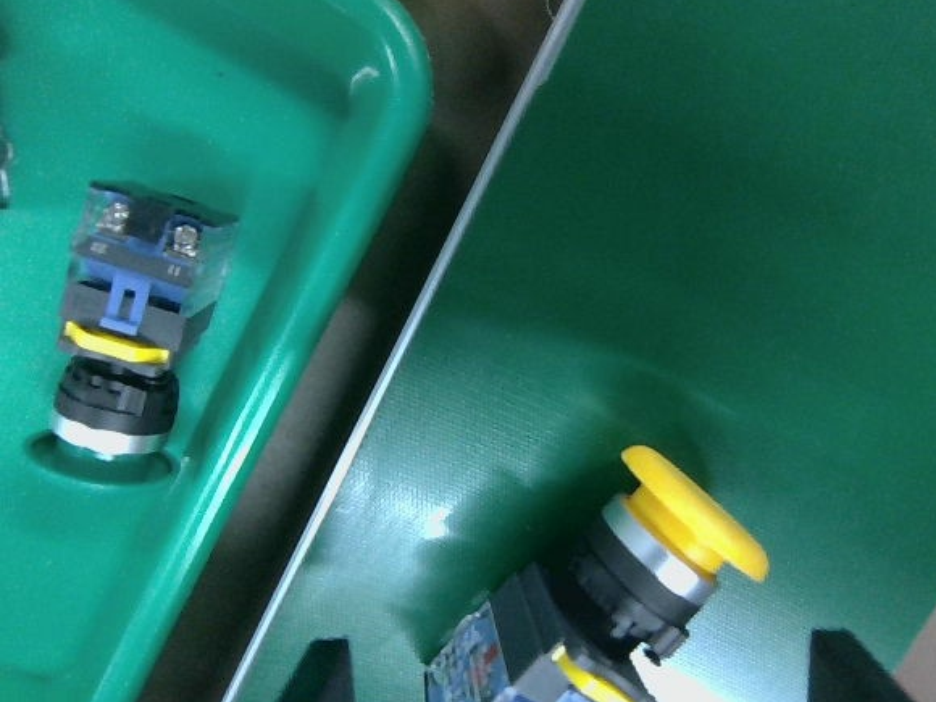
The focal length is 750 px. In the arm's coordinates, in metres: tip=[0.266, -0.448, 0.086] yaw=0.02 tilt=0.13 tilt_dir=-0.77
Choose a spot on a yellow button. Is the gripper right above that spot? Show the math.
Yellow button: at (652, 615)
Where the gripper would land: (576, 656)
Offset right in the image: about 0.015 m
Offset up in the image: about 0.010 m
Image right, in the arm's axes = (cos(yaw), sin(yaw)) = (cos(0.02), sin(0.02)) = (1.000, 0.020)
Image up, in the arm's axes = (-sin(yaw), cos(yaw)) = (-0.020, 1.000)
Move = offset right * image right + offset up * image up = 0.015 * (1.000, 0.020) + 0.010 * (-0.020, 1.000) = (0.015, 0.010) m
Target = tip + move = (0.266, -0.448) + (0.015, 0.010) = (0.281, -0.438) m
Distance to move = sqrt(0.015^2 + 0.010^2) = 0.018 m
Lined up (within 0.02 m)? 0.018 < 0.02, so yes
